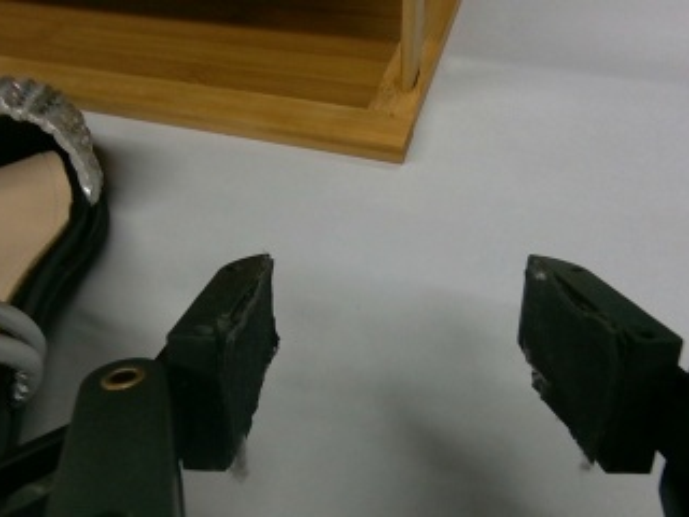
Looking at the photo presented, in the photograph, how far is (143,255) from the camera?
0.575 feet

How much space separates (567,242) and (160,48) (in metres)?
0.225

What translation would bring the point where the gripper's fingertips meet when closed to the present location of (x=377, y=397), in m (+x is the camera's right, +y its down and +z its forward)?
(-0.002, 0.035, 0.026)

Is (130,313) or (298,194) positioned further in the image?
(298,194)

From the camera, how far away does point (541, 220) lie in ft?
0.559

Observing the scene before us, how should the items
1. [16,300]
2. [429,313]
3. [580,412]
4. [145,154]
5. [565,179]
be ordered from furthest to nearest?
[145,154] → [565,179] → [429,313] → [16,300] → [580,412]

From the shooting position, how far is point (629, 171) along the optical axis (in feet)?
0.594

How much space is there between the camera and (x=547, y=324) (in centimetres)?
8.7

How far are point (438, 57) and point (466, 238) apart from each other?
0.357 feet

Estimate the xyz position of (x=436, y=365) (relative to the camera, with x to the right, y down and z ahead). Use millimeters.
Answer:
(28, 33, 142)

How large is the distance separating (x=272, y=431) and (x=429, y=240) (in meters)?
0.084

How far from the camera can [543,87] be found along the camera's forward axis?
21.4 cm

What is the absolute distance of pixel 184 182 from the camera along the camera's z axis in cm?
19.6

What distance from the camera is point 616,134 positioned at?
19.3 centimetres

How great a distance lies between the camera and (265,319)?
0.094 m

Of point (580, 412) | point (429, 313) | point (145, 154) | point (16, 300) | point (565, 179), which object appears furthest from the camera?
point (145, 154)

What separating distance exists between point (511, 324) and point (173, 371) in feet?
0.362

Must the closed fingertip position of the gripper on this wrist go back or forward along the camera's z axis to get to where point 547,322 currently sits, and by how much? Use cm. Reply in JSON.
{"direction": "back", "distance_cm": 2.5}

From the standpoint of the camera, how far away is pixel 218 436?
73 millimetres

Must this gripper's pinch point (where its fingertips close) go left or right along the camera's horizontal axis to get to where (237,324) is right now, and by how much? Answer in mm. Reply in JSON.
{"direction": "left", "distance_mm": 29}

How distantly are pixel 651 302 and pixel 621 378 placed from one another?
0.101 metres

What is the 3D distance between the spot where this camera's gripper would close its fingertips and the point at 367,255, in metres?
0.056

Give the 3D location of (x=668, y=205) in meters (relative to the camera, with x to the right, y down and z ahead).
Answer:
(0.121, -0.020, 0.170)

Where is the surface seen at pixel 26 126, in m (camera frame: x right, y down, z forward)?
(-0.120, -0.050, 0.179)

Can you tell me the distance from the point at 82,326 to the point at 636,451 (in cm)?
16.0

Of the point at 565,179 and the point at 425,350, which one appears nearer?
the point at 425,350

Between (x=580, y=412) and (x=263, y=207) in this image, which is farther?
(x=263, y=207)
